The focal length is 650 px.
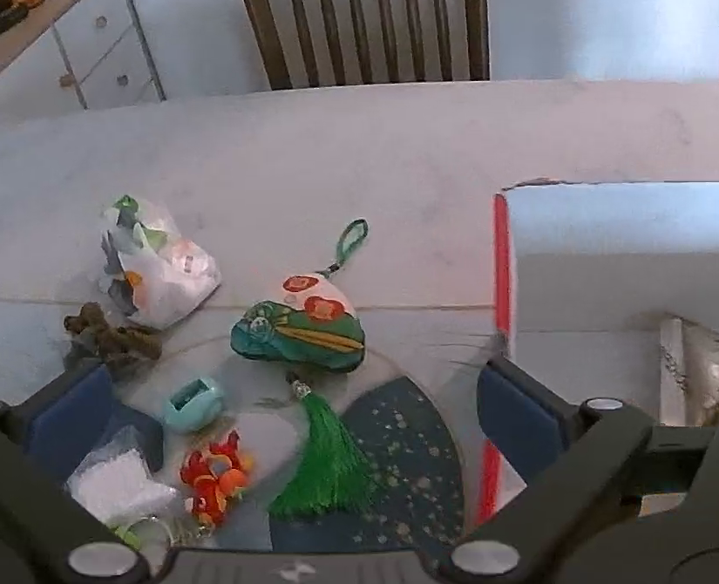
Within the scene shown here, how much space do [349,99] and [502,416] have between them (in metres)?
0.558

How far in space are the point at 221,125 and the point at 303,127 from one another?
0.092 meters

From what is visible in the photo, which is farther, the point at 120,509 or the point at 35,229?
the point at 35,229

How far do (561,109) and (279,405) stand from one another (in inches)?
14.74

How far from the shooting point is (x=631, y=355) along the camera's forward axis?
0.372 metres

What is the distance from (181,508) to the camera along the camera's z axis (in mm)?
347

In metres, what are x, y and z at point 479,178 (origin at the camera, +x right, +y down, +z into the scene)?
(0.098, -0.090, 0.515)

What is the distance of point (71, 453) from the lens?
10.2cm

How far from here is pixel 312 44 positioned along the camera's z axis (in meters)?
1.208

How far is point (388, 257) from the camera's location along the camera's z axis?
46.8cm

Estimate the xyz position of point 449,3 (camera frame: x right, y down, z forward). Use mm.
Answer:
(176, -530, 1120)

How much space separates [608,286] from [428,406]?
0.126 metres

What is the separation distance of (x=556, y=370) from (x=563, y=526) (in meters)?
0.324

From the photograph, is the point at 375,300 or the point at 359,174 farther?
the point at 359,174

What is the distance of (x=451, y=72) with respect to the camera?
1211mm

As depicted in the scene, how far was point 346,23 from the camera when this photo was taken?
1179 millimetres

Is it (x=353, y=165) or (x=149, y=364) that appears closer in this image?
(x=149, y=364)

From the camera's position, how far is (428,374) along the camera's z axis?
1.287 feet

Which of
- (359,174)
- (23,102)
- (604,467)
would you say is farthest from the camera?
(23,102)

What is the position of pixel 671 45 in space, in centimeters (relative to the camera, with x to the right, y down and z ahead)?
(68.8, -50.5, 122.2)

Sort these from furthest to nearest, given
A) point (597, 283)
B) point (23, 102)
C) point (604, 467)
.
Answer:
point (23, 102) > point (597, 283) > point (604, 467)

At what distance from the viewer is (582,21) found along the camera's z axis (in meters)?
1.213

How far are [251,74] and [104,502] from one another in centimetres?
121.6
